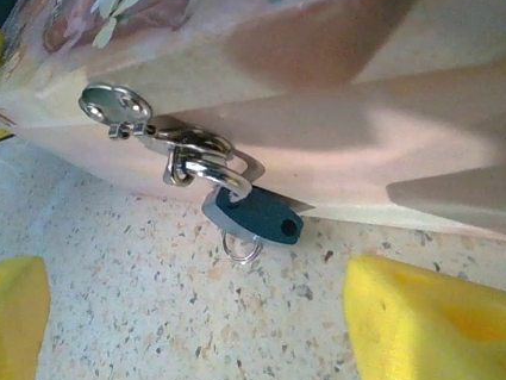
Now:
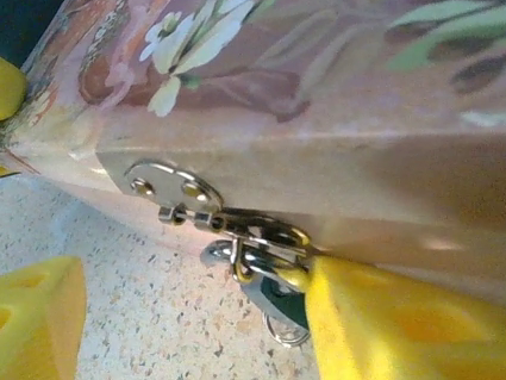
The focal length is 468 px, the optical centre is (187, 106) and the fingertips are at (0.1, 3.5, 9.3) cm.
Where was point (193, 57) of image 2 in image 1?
[126, 1]
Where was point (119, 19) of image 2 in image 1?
out of view
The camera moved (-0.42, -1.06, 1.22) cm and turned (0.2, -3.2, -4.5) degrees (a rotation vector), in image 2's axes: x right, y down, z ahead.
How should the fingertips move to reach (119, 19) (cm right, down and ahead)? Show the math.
Match in image 1: out of view, so can't triangulate
Estimated depth ≈ 12.2 cm
Right of the camera = (x − centre x) × depth ÷ focal length = (119 − 187) × 12.2 ÷ 468 = -1.8 cm
Down from the camera = (y − centre y) × depth ÷ focal length = (19 − 106) × 12.2 ÷ 468 = -2.3 cm
From the fingertips = (right, down, depth) − fingertips = (-1.8, -2.3, 12.2) − (0.1, 3.5, 9.3) = (-1.9, -5.8, 2.9) cm
Would closing now pinch that exact spot? no
